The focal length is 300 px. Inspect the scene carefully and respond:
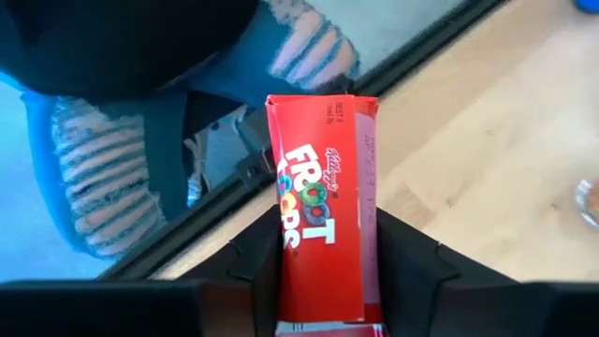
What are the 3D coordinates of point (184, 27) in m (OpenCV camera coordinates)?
(-0.166, -0.205, 0.445)

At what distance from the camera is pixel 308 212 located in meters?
0.085

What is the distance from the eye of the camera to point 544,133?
0.794 feet

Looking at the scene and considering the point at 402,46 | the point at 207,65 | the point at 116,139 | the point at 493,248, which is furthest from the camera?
the point at 207,65

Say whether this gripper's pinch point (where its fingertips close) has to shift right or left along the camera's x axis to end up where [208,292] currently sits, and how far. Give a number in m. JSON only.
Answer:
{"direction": "left", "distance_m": 0.022}

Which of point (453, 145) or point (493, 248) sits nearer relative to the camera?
point (493, 248)

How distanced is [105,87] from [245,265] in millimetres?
476

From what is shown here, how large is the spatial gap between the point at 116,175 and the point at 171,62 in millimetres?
191

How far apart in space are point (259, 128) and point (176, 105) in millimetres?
408

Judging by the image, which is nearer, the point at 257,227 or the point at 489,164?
the point at 257,227

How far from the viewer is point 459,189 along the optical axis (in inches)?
9.11

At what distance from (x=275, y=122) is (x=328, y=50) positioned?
18.35 inches

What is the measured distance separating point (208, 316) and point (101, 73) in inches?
18.97

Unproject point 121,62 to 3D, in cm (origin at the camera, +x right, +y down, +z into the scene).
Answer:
(-24.5, -14.6, 42.0)

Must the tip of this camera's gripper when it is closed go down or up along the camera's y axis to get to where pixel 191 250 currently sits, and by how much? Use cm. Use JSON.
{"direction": "down", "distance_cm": 4.5}

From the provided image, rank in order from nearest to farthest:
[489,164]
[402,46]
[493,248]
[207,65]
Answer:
1. [493,248]
2. [489,164]
3. [402,46]
4. [207,65]

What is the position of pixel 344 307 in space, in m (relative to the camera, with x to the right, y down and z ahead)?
(0.013, 0.037, 0.080)

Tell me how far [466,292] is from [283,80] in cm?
51.5

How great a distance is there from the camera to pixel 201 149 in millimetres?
985

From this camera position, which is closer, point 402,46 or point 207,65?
point 402,46

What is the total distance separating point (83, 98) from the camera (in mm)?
443

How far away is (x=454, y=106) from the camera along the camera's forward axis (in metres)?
0.254

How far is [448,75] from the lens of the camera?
0.265 m

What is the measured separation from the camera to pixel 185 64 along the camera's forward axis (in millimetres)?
496

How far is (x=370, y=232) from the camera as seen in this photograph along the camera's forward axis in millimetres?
85

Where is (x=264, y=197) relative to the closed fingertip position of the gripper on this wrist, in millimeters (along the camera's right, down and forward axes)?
(-37, 5, 131)

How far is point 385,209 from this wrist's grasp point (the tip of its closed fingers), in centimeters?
13.3
